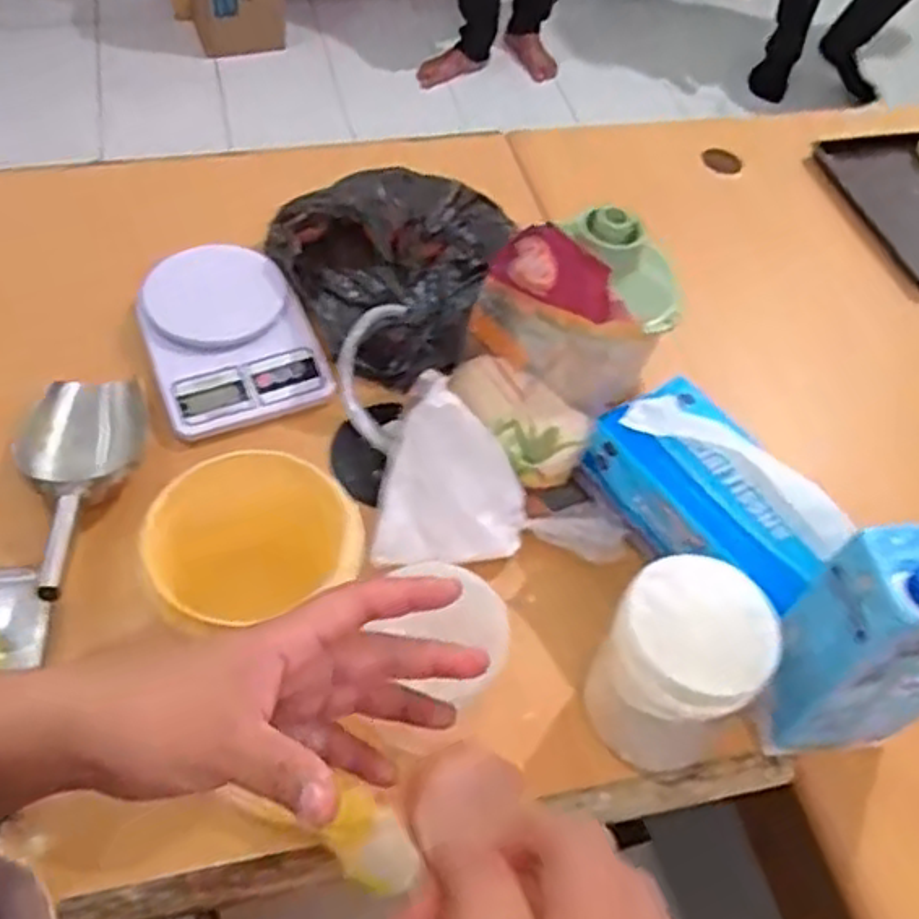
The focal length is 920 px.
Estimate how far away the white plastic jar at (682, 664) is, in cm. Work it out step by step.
Endpoints: (747, 576), (611, 752)
True size: about 14.2 cm
Size in the image = sqrt((747 - 611)^2 + (752 - 576)^2) = 222 px
Depth = focal length * true size / size in the image = 920 * 14.2 / 222 = 58.8 cm
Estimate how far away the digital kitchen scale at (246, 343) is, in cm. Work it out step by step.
Endpoints: (197, 246), (257, 425)
True size: about 16.7 cm
Size in the image = sqrt((257 - 197)^2 + (425 - 246)^2) = 189 px
Depth = focal length * true size / size in the image = 920 * 16.7 / 189 = 81.3 cm
